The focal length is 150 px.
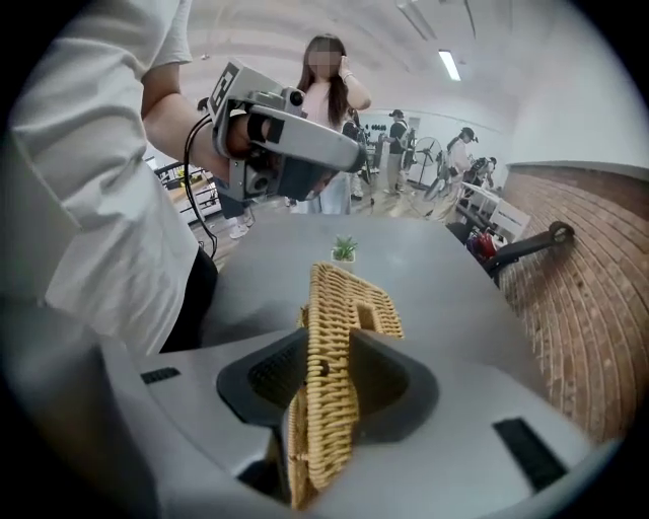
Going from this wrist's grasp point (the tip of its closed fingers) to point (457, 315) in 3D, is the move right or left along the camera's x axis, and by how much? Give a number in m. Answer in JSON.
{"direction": "right", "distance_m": 0.295}

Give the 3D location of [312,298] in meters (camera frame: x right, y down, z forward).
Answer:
(-0.014, 0.037, 0.128)

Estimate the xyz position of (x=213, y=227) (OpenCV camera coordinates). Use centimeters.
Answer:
(-183.2, -44.6, 206.6)

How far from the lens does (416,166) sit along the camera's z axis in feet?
12.385

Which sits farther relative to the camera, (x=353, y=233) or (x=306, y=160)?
(x=353, y=233)

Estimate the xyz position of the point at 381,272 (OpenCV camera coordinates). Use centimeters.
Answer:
(13.2, 4.1, 37.0)

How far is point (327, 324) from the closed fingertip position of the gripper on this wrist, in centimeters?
1.2

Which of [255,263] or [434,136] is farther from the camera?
[434,136]

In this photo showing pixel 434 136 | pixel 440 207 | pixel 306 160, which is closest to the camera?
pixel 306 160

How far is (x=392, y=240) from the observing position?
47.6 cm

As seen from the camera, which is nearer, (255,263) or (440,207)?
(255,263)

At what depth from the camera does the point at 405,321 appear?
0.270 metres

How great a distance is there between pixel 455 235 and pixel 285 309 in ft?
4.770

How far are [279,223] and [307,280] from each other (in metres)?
0.291

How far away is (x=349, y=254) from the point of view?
1.121ft

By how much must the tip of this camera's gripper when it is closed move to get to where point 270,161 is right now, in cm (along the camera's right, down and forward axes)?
(-6.6, -16.9, 5.9)

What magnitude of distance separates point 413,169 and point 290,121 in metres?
5.183

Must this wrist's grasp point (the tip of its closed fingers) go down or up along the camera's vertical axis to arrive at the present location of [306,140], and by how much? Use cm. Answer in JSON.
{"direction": "up", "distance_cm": 14.2}

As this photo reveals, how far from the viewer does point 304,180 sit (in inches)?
6.65

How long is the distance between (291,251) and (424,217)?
2.753 m

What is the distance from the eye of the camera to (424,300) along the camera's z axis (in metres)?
0.305

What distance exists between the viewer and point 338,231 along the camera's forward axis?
50.5 cm

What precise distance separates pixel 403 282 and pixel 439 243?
0.270m

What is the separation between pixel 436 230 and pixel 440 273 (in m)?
0.267

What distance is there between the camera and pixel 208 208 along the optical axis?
7.441ft

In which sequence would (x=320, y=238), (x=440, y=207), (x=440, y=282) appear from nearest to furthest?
(x=440, y=282) < (x=320, y=238) < (x=440, y=207)

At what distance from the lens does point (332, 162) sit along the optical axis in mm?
106
